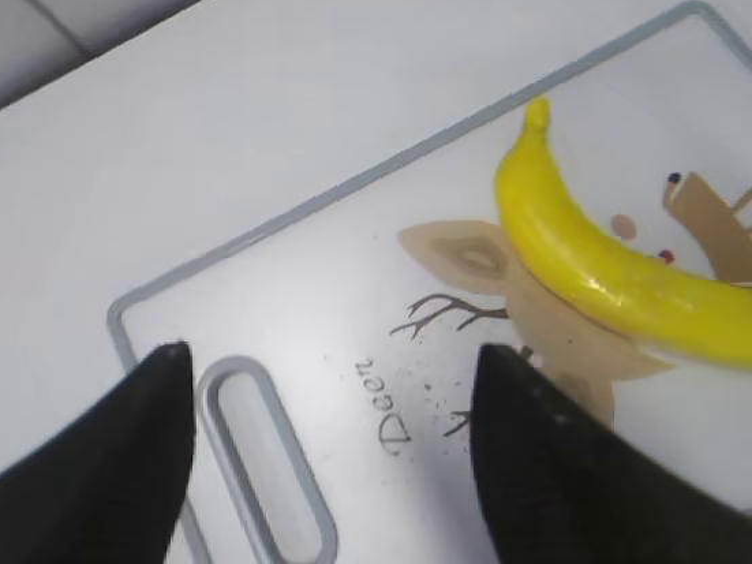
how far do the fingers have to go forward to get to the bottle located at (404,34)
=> Not found.
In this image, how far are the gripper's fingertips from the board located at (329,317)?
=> 22.5 centimetres.
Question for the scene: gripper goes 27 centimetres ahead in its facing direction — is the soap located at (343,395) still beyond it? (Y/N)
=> No soap in view.
